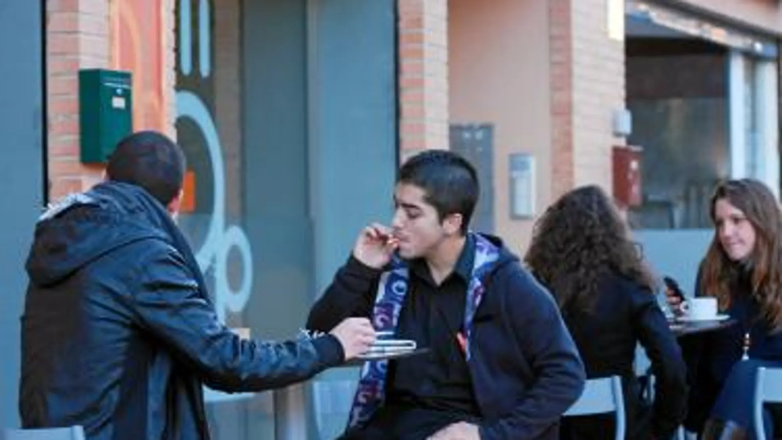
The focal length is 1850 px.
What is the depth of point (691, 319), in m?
7.980
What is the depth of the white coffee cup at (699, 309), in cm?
800.8
